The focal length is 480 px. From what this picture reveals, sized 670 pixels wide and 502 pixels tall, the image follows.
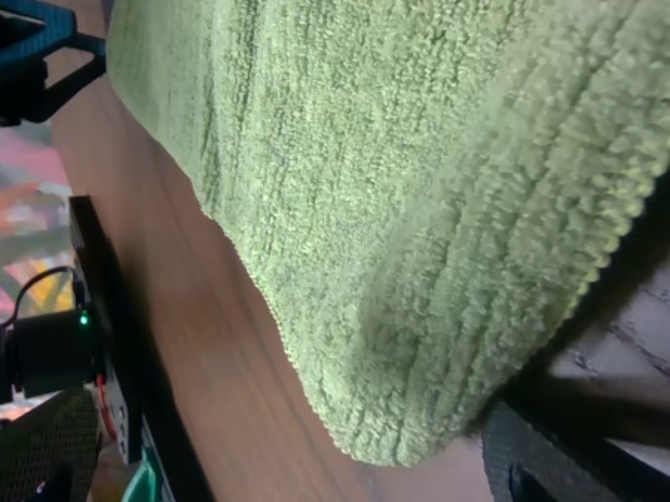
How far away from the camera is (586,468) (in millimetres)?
68

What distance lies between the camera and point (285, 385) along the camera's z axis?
17.5cm

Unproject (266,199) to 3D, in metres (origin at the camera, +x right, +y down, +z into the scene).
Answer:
(-0.022, -0.017, 0.155)

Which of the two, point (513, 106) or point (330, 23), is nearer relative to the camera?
point (513, 106)

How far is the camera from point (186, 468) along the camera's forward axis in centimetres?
28.3

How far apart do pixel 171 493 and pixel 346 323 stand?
0.748 ft

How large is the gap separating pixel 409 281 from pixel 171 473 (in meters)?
0.26

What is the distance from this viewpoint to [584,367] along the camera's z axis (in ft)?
0.28

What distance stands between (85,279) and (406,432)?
0.38 m

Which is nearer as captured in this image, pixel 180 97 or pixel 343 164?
pixel 343 164

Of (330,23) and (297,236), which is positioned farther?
(297,236)

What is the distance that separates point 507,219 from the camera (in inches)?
2.81

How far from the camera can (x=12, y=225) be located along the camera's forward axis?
1091mm

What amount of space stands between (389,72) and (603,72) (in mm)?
55

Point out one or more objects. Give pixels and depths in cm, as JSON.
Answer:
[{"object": "cloth", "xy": [410, 158], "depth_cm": 10.7}]

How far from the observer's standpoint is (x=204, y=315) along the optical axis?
0.781 feet

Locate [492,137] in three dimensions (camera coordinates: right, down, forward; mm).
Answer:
(23, -17, 72)

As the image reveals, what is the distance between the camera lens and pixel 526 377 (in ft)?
0.31
